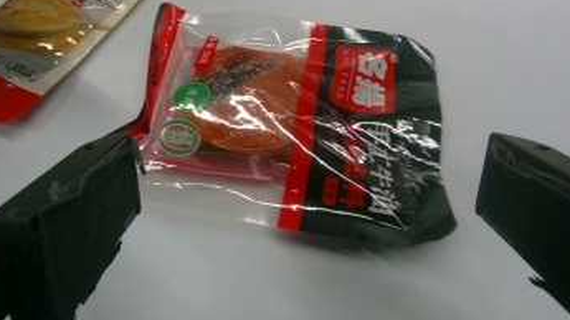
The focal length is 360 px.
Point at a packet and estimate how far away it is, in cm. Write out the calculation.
Pixel: (289, 121)
Edges: (146, 98), (437, 148)
Size in the image = sqrt((437 - 146)^2 + (148 - 98)^2) = 295 px
Real size: about 13.5 cm
Depth = focal length * real size / size in the image = 360 * 13.5 / 295 = 16.5 cm
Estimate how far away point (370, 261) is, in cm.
14.2
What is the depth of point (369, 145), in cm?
15.8
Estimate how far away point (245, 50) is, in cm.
17.7
